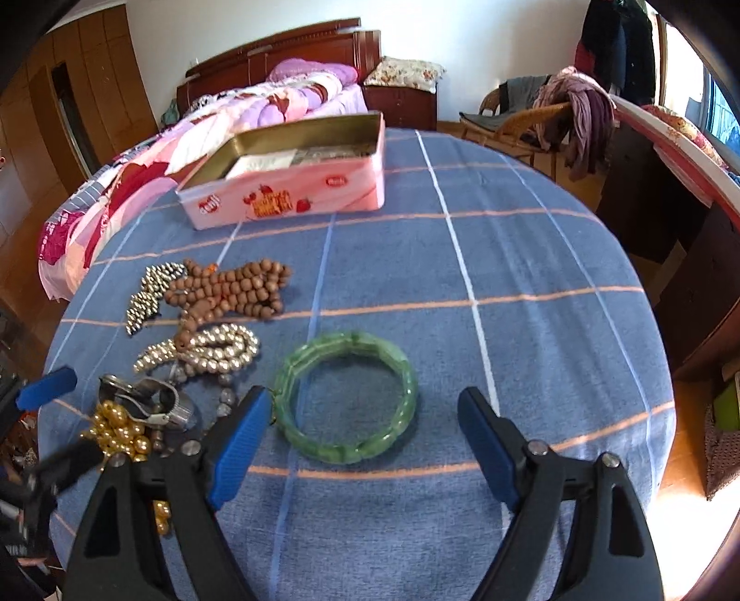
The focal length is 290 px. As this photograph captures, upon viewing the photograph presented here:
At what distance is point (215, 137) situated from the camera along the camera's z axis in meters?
0.685

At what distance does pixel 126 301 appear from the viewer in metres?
0.196

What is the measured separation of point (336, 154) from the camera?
0.974 feet

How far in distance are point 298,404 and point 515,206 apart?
223 mm

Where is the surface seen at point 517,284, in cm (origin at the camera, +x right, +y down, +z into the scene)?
(9.7, -2.0, 15.7)

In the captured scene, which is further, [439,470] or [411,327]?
[411,327]

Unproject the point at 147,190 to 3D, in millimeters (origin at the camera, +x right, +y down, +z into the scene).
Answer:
(-515, -301, 487)

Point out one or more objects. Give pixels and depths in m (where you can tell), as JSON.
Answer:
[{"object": "green bangle", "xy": [347, 398]}, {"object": "open pink tin", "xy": [287, 176], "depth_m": 0.201}, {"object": "blue checked tablecloth", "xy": [509, 259], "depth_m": 0.170}, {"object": "desk", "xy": [671, 185]}]

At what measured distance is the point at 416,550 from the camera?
8.1 centimetres

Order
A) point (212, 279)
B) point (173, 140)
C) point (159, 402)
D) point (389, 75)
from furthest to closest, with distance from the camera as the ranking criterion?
point (389, 75)
point (173, 140)
point (212, 279)
point (159, 402)

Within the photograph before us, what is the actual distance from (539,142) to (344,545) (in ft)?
4.133

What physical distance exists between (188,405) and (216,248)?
0.496ft

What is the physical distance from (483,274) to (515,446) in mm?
120

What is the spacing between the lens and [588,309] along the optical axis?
133mm

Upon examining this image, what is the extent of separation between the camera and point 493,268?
0.167 meters

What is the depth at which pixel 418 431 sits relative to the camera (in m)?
0.115

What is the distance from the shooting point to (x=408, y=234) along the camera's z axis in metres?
0.198

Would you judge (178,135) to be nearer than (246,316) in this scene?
No
